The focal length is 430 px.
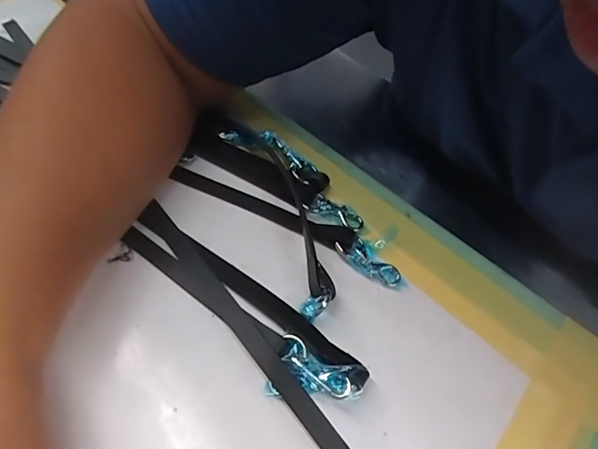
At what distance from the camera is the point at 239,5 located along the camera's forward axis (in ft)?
0.877

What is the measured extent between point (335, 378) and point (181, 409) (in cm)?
8.9

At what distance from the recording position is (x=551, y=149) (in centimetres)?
24.5

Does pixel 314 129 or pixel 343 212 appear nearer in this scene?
pixel 343 212

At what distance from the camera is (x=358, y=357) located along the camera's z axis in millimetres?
265

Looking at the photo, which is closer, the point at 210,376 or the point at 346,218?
the point at 210,376

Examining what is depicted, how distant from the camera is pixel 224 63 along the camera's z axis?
29.1cm

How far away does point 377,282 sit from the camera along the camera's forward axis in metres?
0.292

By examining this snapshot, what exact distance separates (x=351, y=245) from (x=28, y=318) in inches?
7.48

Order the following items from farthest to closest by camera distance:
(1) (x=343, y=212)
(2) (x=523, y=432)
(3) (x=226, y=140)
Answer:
(3) (x=226, y=140) → (1) (x=343, y=212) → (2) (x=523, y=432)

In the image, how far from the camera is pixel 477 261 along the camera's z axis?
30.4 cm

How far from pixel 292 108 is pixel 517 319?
26.3 cm

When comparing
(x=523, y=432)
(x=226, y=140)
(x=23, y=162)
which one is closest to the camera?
(x=23, y=162)

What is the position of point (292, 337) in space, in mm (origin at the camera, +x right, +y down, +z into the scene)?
(-4, 67, 255)

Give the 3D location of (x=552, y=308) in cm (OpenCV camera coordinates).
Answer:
(16.9, 5.6, 28.7)

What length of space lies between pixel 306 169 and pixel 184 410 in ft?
0.599

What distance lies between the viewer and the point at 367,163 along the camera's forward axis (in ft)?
1.151

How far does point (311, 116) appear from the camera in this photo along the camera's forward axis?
42.3cm

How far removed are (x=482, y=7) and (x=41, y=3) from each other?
17.54 inches

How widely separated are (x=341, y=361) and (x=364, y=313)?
0.149 feet

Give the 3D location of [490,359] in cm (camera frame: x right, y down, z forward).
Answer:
(12.0, 8.5, 26.8)

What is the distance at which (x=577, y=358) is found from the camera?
269 millimetres
